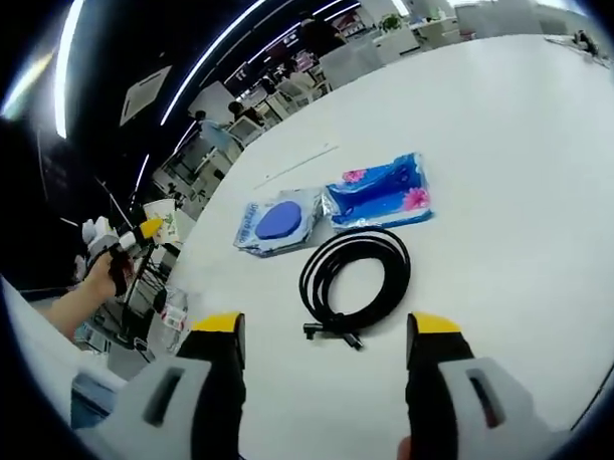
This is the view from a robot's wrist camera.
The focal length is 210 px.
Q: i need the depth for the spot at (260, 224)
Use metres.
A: ~0.395 metres
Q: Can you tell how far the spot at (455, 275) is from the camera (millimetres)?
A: ~146 millimetres
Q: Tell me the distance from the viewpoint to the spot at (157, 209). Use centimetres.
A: ~33.2 centimetres
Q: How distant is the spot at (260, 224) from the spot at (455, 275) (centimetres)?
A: ~33.3 centimetres
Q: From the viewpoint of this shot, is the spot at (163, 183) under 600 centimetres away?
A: yes
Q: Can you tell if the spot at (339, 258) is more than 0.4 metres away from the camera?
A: no
